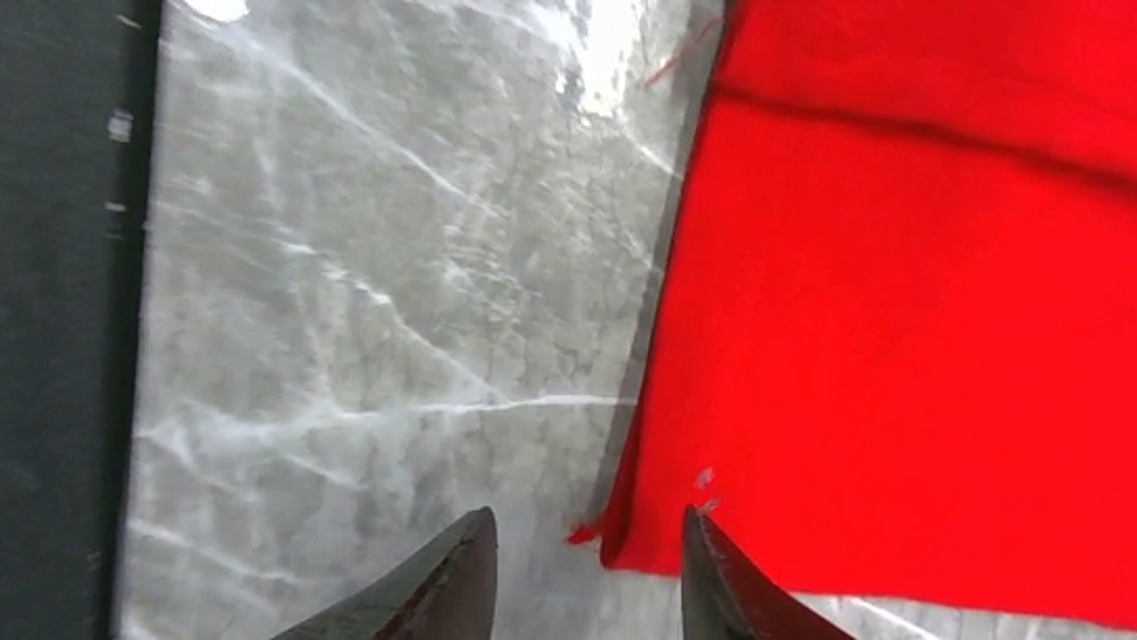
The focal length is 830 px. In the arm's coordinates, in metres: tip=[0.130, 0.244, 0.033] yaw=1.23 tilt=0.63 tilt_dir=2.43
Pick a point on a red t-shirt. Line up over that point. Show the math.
Red t-shirt: pixel (975, 354)
Spot straight below the gripper: (558, 484)
Gap right in the image ~ 0.097 m
Gap up in the image ~ 0.024 m
Image right, in the arm's axes = (cos(yaw), sin(yaw)) = (cos(1.23), sin(1.23)) = (0.334, 0.942)
Image up, in the arm's axes = (-sin(yaw), cos(yaw)) = (-0.942, 0.334)
Move = gap right * image right + gap up * image up = 0.097 * (0.334, 0.942) + 0.024 * (-0.942, 0.334) = (0.010, 0.099) m
Target = tip + move = (0.130, 0.244) + (0.010, 0.099) = (0.140, 0.343) m
Length of the move = sqrt(0.010**2 + 0.099**2) = 0.100 m
Lined up already (within 0.02 m)? 0.100 >= 0.02, so no
